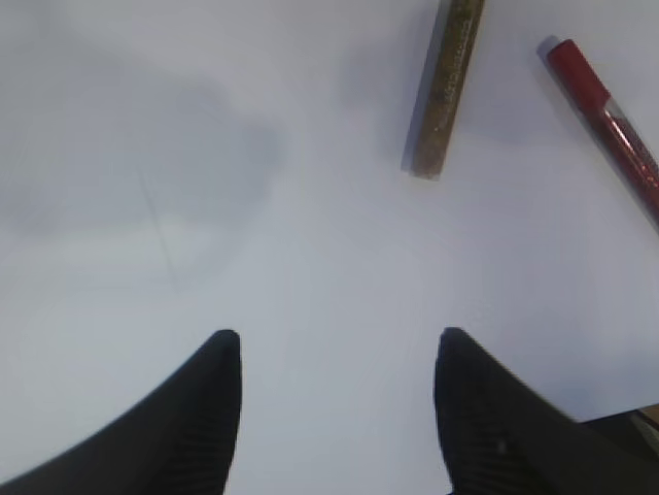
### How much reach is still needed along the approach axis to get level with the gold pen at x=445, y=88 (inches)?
Still 5.0in.

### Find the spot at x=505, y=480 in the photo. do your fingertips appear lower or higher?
In the photo, the fingertips appear higher than the spot at x=505, y=480.

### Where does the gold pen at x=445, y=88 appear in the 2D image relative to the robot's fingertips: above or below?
The gold pen at x=445, y=88 appears above the robot's fingertips in the 2D image.

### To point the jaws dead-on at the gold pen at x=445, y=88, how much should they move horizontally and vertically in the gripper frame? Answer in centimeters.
Shift 4.7cm right and 5.1cm up.

